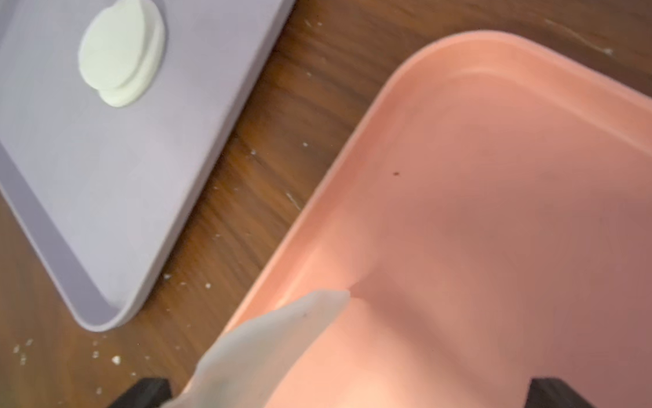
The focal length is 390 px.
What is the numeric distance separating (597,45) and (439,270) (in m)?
0.089

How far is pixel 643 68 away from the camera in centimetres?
12.2

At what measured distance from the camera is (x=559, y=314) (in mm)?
122

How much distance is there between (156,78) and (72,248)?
4.49 inches

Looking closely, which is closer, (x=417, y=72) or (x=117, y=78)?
(x=417, y=72)

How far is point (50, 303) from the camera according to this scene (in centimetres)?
25.3

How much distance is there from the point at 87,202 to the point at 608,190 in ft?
0.892

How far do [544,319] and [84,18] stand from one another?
346 millimetres

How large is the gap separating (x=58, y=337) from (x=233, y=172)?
15.5 cm

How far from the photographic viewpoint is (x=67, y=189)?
264 millimetres

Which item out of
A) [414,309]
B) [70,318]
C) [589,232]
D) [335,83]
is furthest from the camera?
[70,318]

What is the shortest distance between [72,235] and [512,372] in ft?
0.842

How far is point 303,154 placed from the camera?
0.178 meters

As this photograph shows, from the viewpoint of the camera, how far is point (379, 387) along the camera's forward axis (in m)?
0.145

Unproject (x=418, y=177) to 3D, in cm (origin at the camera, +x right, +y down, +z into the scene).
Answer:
(3.6, -1.0, 15.0)

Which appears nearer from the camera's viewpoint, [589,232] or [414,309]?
[589,232]

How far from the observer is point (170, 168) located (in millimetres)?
216

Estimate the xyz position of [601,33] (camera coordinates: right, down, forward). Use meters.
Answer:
(0.094, -0.054, 0.128)

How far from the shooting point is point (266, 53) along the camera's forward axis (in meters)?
0.192

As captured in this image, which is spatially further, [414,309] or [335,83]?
[335,83]

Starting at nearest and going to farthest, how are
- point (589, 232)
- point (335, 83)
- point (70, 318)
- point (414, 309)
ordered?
1. point (589, 232)
2. point (414, 309)
3. point (335, 83)
4. point (70, 318)

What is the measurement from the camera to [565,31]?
13.4 centimetres

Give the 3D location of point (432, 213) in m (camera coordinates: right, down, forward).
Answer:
(0.040, 0.003, 0.145)
